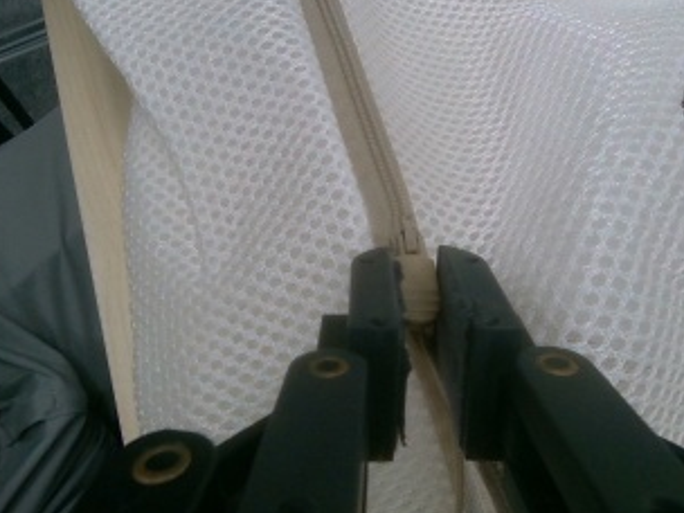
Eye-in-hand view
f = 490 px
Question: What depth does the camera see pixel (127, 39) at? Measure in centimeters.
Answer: 12.9 cm

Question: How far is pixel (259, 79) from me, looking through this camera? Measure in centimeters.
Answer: 12.1 cm

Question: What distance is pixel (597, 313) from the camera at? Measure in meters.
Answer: 0.119 m

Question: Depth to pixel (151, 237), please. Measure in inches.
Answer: 4.7 in

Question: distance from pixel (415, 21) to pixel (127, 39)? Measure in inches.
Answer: 4.2 in

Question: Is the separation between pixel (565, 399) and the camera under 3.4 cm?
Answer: No

